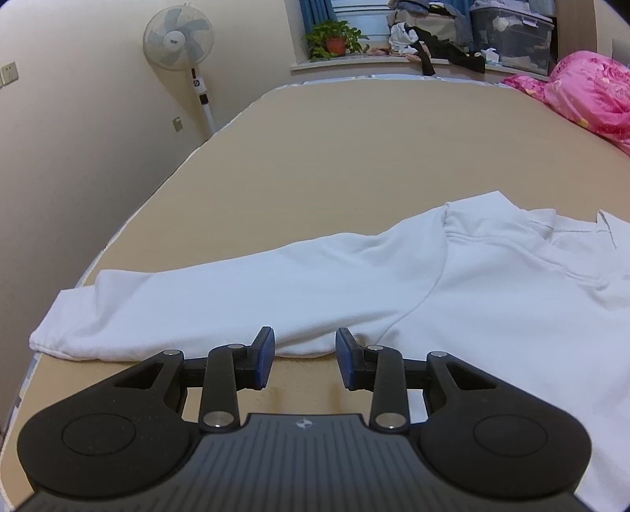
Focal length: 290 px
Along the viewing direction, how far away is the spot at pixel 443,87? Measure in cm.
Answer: 88.6 centimetres.
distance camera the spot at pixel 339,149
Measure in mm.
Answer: 499 millimetres.
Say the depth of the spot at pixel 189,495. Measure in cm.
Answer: 3.7 centimetres.
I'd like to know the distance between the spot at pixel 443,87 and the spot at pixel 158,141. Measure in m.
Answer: 1.569 metres.
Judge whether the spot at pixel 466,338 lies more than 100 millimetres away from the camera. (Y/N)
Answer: Y.
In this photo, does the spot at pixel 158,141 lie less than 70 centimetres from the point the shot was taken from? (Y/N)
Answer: N.
